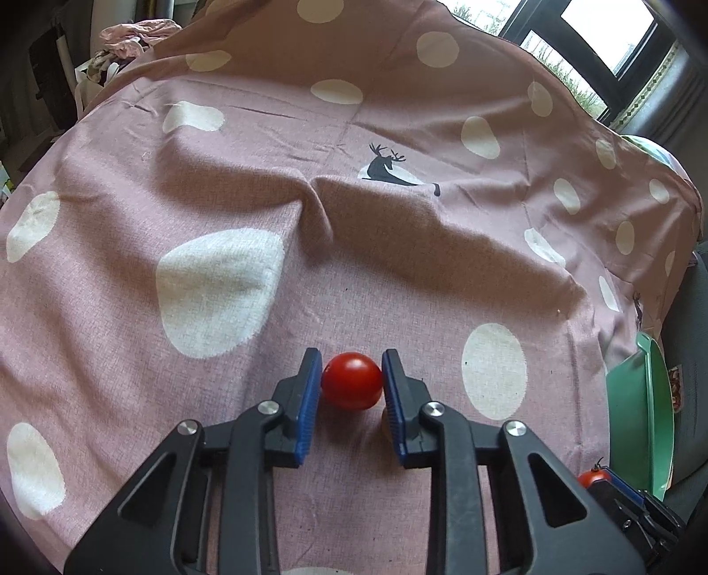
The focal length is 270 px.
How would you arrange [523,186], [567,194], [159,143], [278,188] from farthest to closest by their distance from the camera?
[567,194], [523,186], [159,143], [278,188]

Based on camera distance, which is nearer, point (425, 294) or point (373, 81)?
point (425, 294)

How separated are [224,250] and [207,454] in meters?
0.087

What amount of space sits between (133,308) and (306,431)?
106 millimetres

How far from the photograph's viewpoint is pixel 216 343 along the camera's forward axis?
96mm

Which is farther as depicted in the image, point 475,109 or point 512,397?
point 475,109

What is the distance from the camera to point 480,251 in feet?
0.576

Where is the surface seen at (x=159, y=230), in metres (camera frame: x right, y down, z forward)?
(-0.109, -0.033, 0.119)

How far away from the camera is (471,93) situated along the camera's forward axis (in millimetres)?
297

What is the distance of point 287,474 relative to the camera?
0.330ft

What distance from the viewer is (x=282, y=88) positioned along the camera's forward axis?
0.252 metres

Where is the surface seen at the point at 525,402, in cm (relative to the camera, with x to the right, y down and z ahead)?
(12.5, 8.3, 15.9)

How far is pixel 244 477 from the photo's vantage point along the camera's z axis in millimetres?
49

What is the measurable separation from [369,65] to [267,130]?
217 millimetres

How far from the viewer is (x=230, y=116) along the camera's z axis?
0.200 metres

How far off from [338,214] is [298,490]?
152 millimetres

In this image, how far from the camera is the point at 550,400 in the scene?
0.530 feet

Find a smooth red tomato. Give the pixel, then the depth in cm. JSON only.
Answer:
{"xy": [351, 381], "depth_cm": 11.0}
